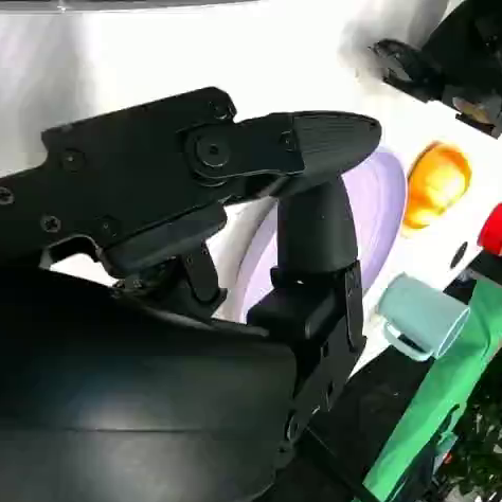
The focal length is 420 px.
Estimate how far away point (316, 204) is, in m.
0.114
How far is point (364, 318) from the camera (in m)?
0.533
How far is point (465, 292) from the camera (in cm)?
114.9
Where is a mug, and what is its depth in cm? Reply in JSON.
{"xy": [418, 319], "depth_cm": 52.1}
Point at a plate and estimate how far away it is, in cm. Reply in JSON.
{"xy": [386, 207], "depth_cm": 38.3}
